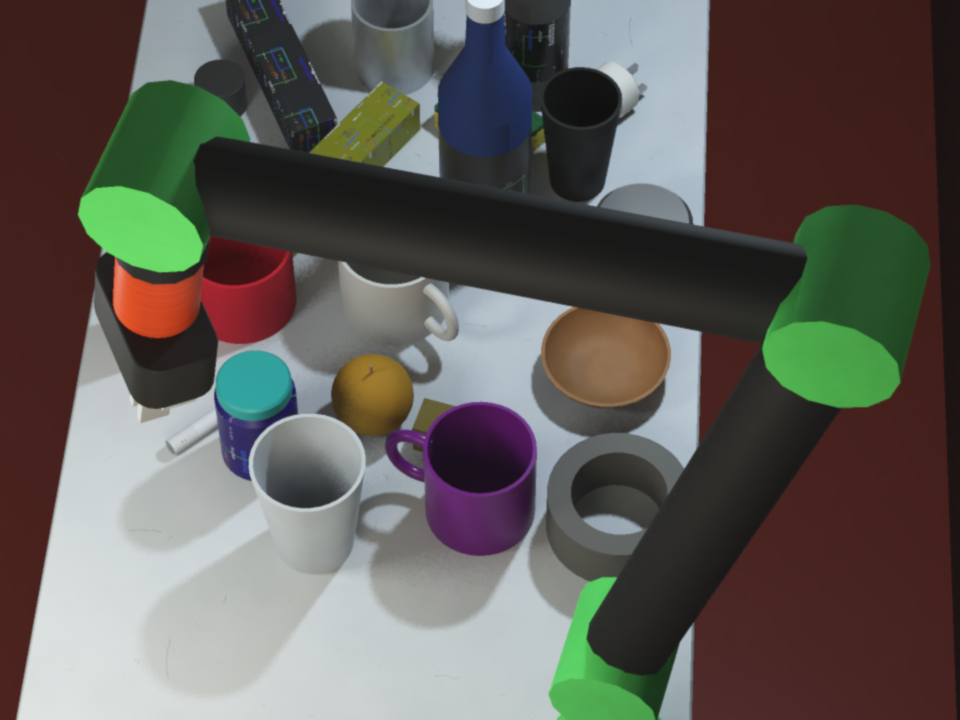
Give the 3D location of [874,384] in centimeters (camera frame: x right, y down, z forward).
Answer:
(21.6, 1.3, 152.1)

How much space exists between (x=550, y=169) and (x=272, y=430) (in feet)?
1.312

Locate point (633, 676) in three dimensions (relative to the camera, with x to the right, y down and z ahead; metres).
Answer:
(0.104, 0.215, 1.889)

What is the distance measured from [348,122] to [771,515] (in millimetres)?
816

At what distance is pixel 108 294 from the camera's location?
174.6 centimetres

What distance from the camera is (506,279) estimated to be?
1.566 metres

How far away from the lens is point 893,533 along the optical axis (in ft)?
9.766

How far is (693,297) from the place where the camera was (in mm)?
1534

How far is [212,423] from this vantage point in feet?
7.394

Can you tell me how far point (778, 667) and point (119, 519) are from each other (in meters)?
0.917

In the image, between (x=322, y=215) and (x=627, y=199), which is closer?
(x=322, y=215)

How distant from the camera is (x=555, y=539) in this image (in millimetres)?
2177

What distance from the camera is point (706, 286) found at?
1.531 metres

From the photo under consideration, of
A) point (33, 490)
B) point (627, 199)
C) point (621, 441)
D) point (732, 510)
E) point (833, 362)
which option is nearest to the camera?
point (833, 362)

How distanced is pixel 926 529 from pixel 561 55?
830mm

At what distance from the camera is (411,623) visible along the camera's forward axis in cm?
216.0

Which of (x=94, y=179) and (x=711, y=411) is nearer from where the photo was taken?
(x=94, y=179)
